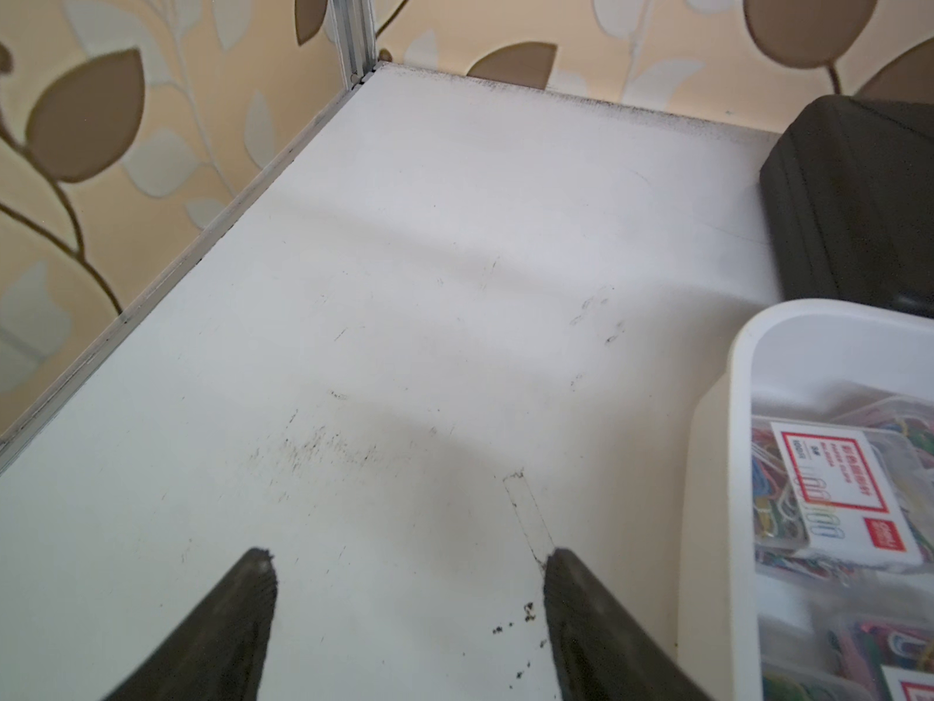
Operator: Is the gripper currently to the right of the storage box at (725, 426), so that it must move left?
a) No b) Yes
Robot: a
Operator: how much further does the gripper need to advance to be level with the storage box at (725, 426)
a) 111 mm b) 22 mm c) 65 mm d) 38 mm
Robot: c
